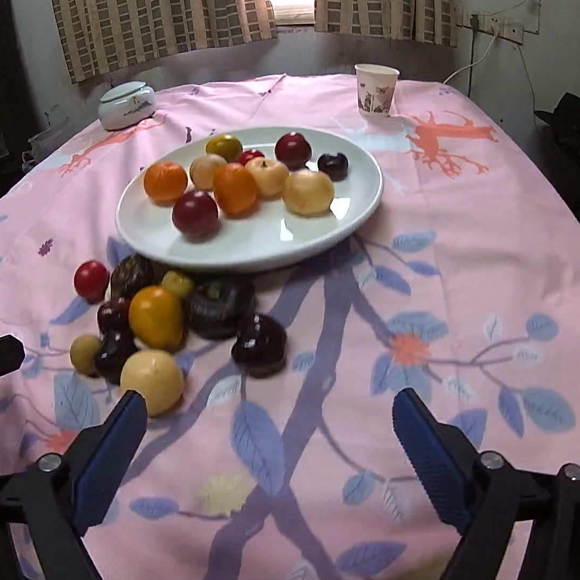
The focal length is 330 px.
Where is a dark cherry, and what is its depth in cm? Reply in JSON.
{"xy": [259, 349], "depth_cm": 18.6}
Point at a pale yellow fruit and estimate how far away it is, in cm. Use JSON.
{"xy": [149, 373], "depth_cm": 17.0}
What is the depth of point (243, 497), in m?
0.148
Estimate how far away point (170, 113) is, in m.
0.573
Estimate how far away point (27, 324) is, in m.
0.244
